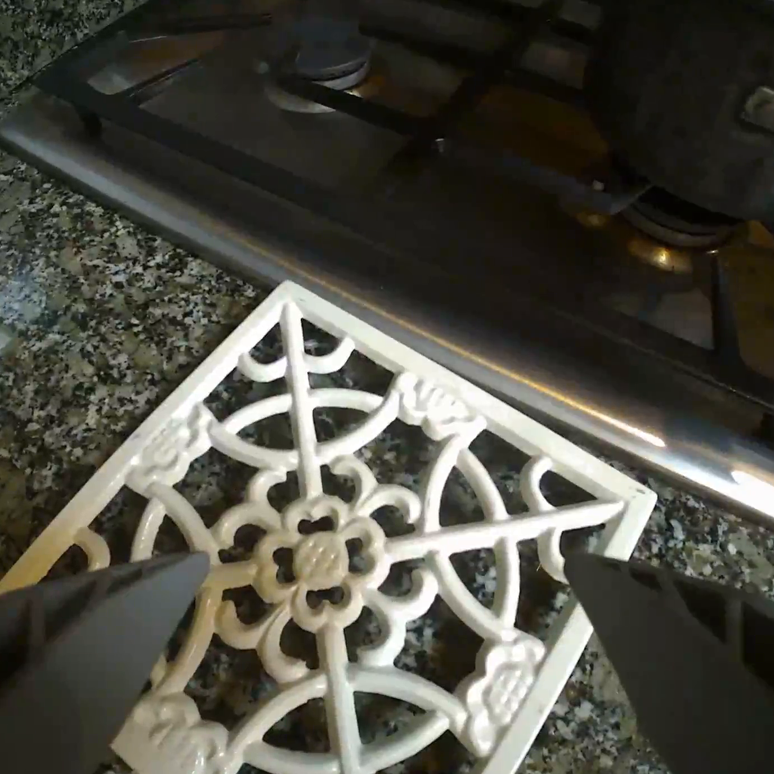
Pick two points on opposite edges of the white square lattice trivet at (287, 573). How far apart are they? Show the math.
Real size ≈ 17.1 cm
Endpoints: (112, 455), (533, 739)
Size in the image = √((533 - 112)² + (739 - 455)²) = 508 px
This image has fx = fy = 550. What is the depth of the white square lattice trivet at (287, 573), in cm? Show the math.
Depth = focal length · real size / size in the image = 550 · 17.1 / 508 = 18.5 cm
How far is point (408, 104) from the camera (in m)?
0.289
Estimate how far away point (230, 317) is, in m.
0.246
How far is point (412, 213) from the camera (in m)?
0.263
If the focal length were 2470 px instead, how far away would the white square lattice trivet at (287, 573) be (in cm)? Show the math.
Depth = focal length · real size / size in the image = 2470 · 17.1 / 508 = 83.1 cm
